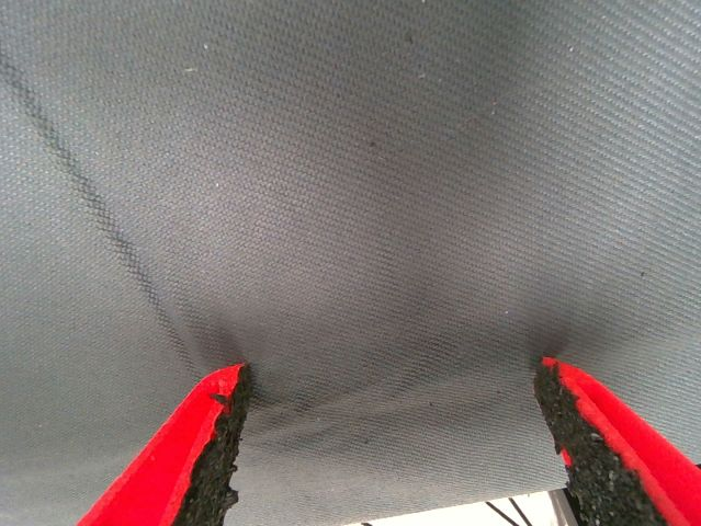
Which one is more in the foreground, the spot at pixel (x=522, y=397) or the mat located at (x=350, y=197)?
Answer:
mat located at (x=350, y=197)
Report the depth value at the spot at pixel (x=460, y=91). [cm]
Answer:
7.2
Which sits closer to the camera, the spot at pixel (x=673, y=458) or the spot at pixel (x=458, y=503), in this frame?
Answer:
spot at pixel (x=673, y=458)
